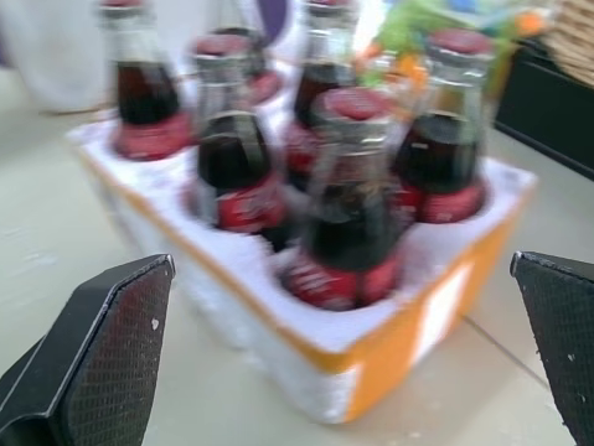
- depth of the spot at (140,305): 8.2cm
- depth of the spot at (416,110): 24.7cm
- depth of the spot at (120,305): 7.3cm
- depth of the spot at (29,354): 6.1cm
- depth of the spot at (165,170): 28.7cm
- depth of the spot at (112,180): 28.6cm
